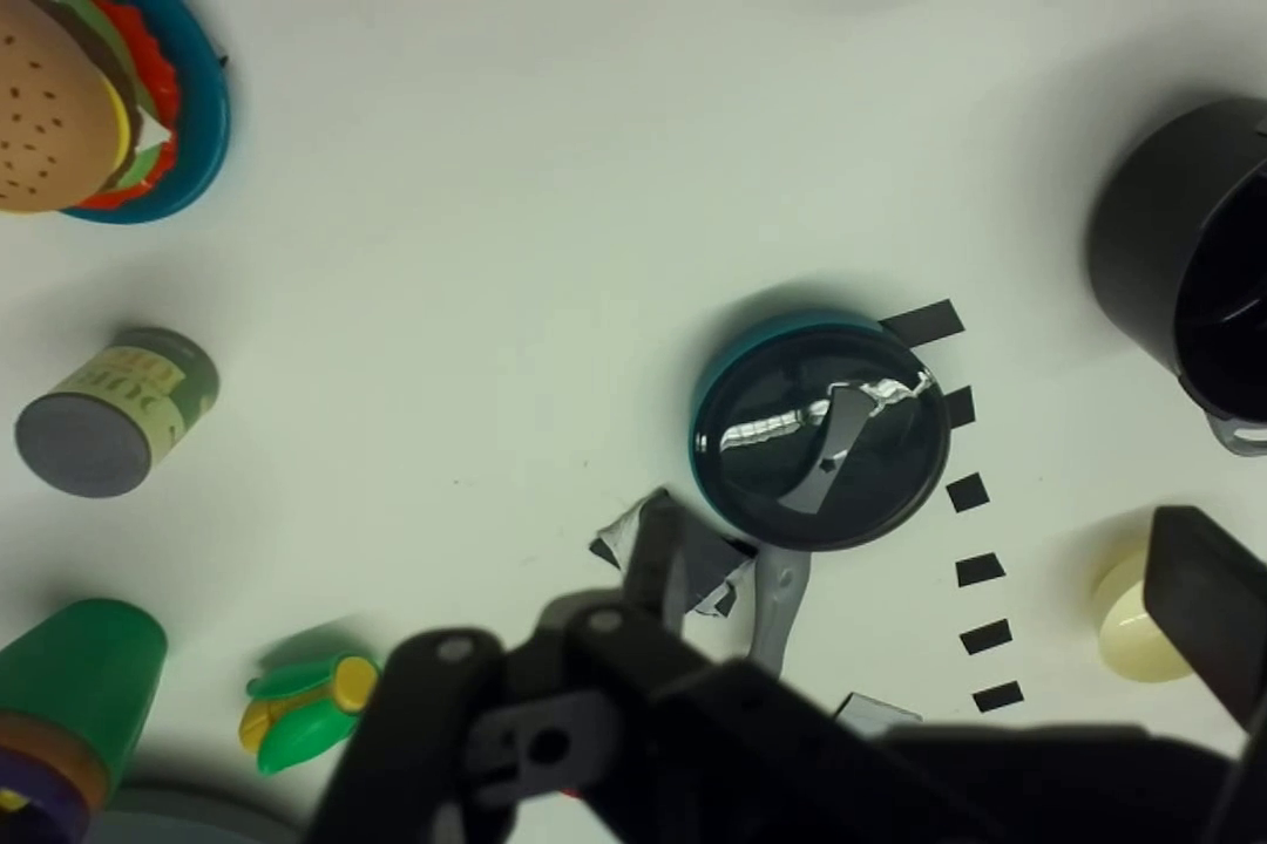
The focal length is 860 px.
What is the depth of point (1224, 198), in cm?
30.3
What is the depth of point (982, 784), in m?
0.09
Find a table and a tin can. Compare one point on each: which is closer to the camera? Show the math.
Table: at (483, 258), depth ≈ 35.4 cm
Tin can: at (142, 394), depth ≈ 32.1 cm
Compare the depths: 32.1 < 35.4
Answer: tin can
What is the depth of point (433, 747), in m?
0.09
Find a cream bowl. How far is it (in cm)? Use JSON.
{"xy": [1126, 634], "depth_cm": 48.2}
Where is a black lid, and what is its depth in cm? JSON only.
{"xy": [822, 437], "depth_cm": 36.3}
